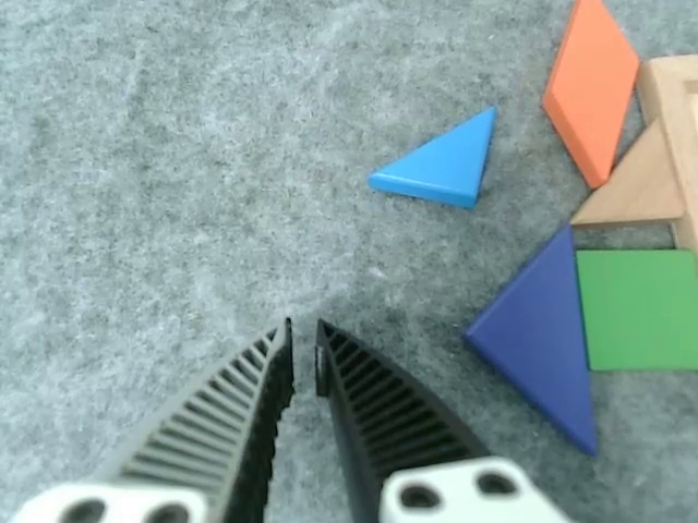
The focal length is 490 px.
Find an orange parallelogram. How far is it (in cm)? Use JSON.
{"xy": [591, 85], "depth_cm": 16.1}
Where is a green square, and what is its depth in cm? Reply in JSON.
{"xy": [638, 308], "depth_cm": 14.9}
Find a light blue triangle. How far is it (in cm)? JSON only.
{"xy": [442, 169], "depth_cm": 15.6}
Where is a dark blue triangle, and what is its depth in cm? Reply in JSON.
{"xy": [542, 332], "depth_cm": 14.4}
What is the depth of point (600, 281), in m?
0.150
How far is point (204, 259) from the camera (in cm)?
16.1
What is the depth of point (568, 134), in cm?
16.1
